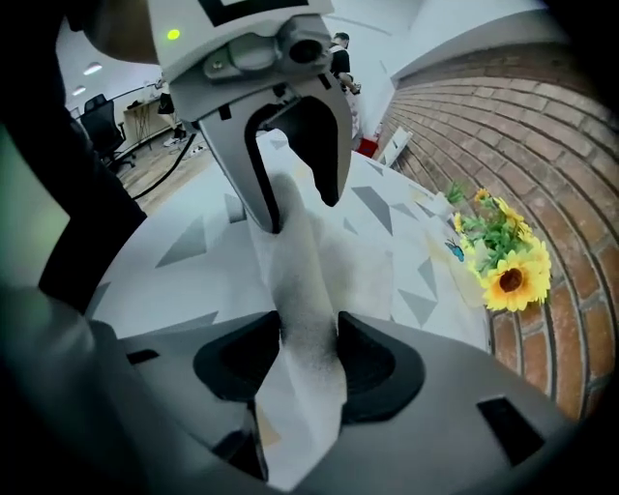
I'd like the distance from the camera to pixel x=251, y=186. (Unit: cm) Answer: 8.8 centimetres
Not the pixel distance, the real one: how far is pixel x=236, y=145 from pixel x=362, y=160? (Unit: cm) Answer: 38.5 centimetres
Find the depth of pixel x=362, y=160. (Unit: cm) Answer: 36.0 centimetres
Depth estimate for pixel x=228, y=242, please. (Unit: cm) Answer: 14.3 centimetres
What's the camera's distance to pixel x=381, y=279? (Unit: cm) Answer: 16.3 centimetres
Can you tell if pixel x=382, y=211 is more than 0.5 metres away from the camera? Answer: no
